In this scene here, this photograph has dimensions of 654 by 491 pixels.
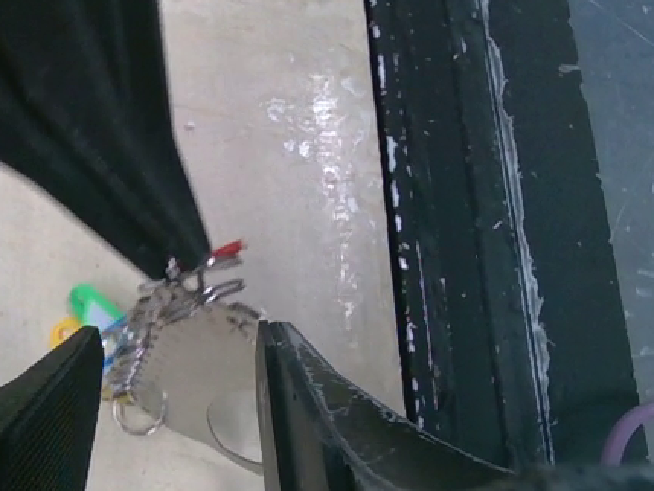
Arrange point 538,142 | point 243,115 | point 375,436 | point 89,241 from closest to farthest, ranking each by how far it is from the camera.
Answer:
point 375,436, point 89,241, point 243,115, point 538,142

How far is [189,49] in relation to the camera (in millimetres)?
331

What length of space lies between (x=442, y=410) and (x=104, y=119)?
0.821 ft

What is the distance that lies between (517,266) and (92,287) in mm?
208

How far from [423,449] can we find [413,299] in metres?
0.242

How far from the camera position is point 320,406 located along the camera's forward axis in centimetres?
10.0

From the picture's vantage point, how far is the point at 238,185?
1.054ft

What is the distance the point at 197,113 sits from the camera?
324mm

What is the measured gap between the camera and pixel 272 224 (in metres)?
0.321

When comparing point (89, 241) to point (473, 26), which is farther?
point (473, 26)

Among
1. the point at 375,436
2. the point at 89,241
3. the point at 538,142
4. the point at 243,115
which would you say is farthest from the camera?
the point at 538,142

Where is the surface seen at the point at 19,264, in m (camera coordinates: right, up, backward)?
(-0.143, -0.009, -0.286)

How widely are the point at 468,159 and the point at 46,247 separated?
21.6 cm

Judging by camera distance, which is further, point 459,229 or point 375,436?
point 459,229

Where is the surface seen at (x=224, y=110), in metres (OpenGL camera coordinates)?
(-0.053, 0.069, -0.328)

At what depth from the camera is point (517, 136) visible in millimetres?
357

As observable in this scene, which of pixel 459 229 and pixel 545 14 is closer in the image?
pixel 459 229

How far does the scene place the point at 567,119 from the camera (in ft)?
1.202

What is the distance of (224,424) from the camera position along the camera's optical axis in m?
0.292

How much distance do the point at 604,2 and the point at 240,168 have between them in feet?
0.754

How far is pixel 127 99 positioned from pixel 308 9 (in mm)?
251

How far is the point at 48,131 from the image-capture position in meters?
0.106

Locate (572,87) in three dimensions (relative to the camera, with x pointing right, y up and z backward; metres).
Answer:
(0.129, 0.085, -0.372)
